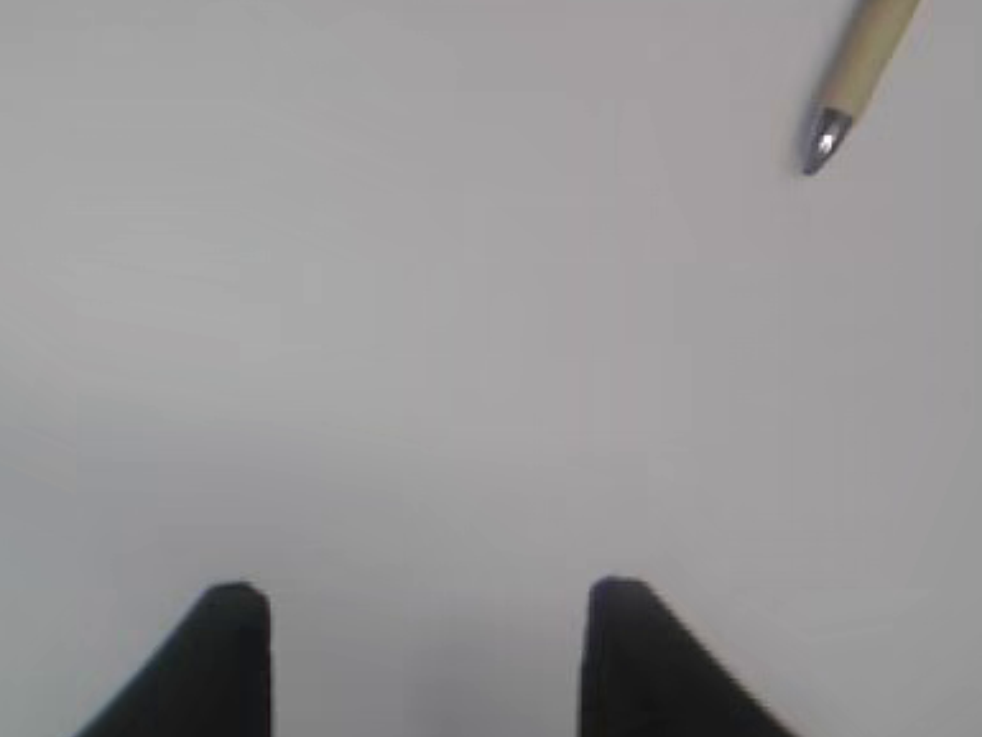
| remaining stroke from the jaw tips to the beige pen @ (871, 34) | 22.4 cm. |
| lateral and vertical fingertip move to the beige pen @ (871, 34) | Right by 11.4 cm / up by 3.1 cm. |
